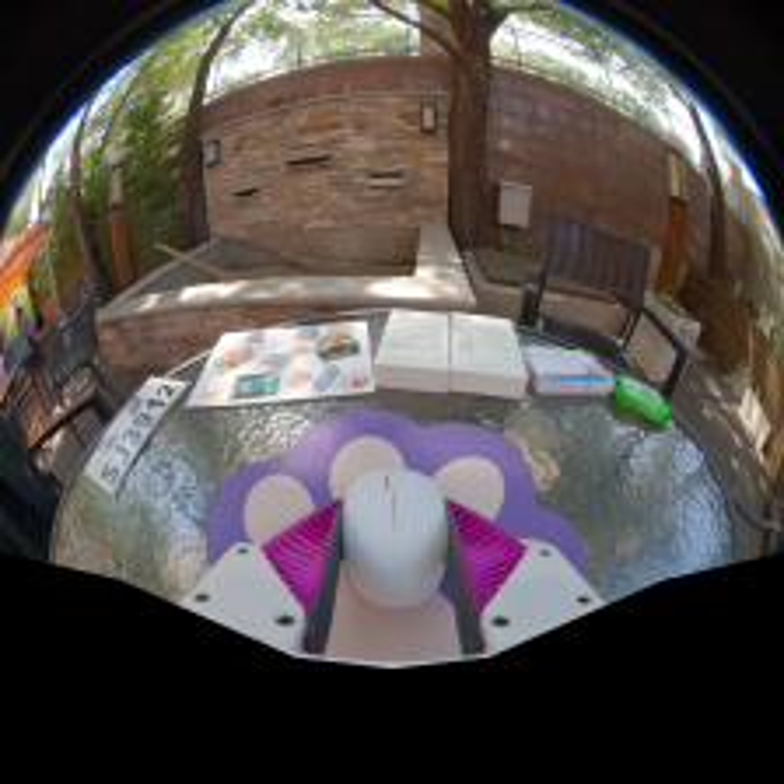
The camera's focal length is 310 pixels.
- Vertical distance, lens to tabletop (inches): 7.6
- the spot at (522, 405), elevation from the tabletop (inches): 0.0
